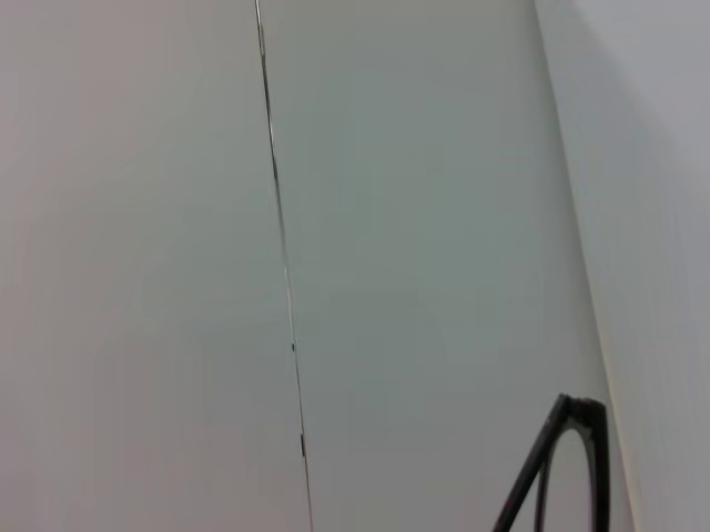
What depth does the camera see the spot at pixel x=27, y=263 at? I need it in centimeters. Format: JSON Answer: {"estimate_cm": 74.2}
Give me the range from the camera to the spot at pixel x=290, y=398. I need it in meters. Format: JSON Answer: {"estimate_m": 0.771}
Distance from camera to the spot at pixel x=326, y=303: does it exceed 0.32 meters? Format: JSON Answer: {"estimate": true}
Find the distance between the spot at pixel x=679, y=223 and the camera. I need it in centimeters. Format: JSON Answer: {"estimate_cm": 68.3}
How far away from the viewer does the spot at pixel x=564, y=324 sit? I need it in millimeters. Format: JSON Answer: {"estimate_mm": 838}
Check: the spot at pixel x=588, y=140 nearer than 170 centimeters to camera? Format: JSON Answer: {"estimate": true}
